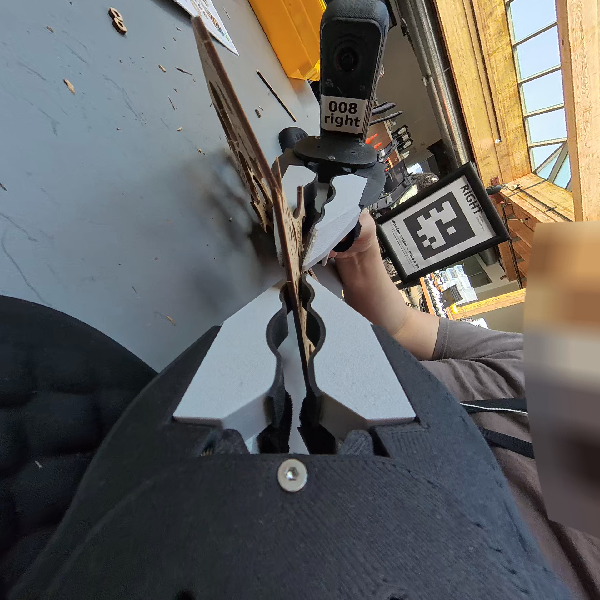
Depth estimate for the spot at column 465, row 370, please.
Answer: Somewhere near 0.341 meters.
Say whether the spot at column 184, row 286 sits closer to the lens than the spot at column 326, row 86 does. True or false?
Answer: true
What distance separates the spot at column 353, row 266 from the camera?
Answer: Its depth is about 0.356 meters.
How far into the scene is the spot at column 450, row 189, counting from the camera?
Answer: Around 0.747 meters.
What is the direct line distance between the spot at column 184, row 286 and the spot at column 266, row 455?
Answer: roughly 0.112 meters
